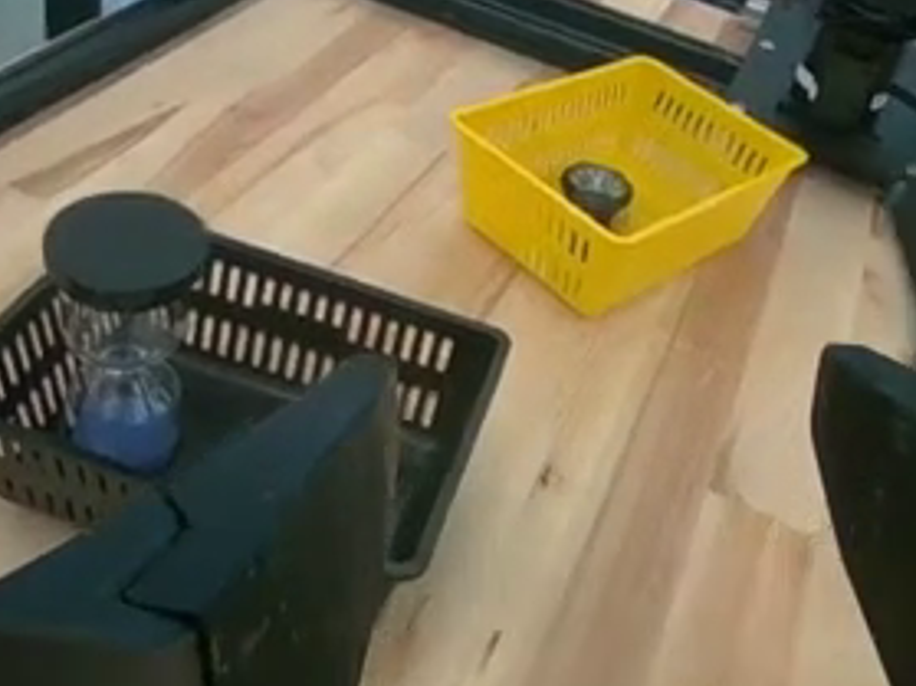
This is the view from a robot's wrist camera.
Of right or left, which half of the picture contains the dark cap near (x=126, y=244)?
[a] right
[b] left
b
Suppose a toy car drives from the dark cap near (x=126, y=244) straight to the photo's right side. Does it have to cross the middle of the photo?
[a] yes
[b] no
a
